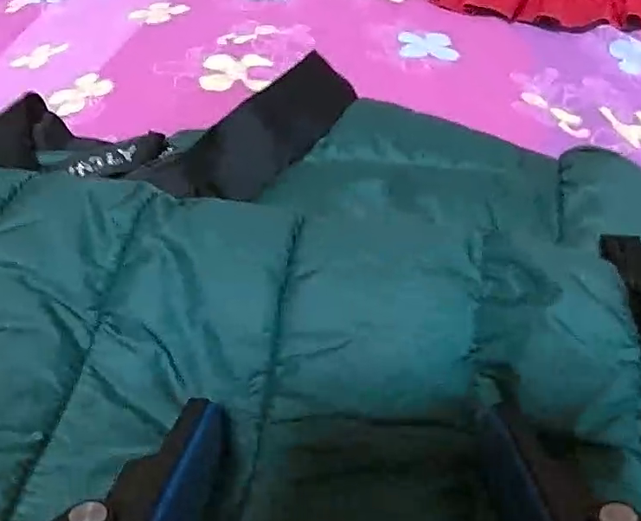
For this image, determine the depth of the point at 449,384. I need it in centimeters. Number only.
11.2

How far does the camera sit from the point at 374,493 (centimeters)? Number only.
9.9

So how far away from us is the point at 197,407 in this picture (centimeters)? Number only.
10.3

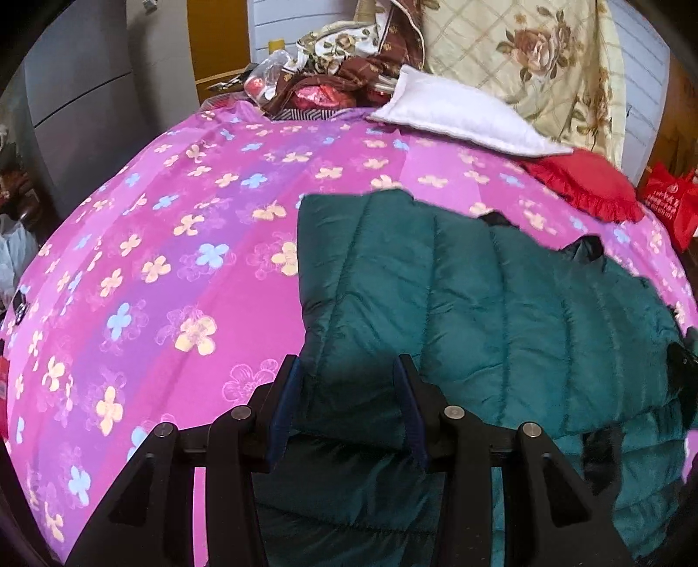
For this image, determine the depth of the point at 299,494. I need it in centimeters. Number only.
10.1

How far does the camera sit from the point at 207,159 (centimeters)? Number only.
40.8

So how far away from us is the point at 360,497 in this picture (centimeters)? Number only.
10.0

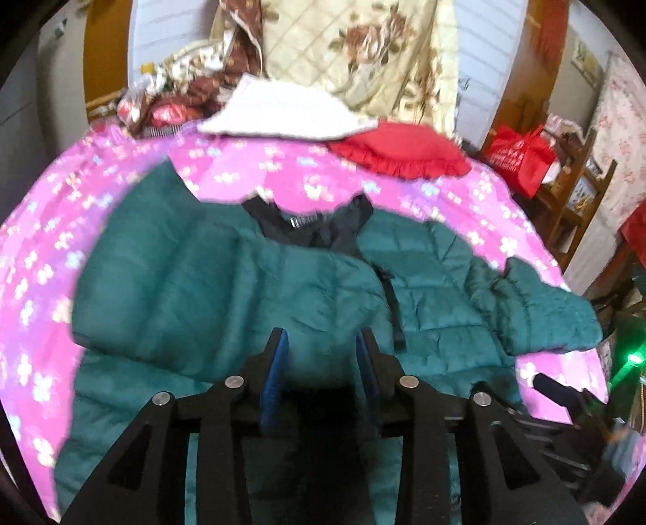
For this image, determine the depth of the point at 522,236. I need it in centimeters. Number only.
45.6

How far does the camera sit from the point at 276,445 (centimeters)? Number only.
13.7

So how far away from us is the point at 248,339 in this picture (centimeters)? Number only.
17.0

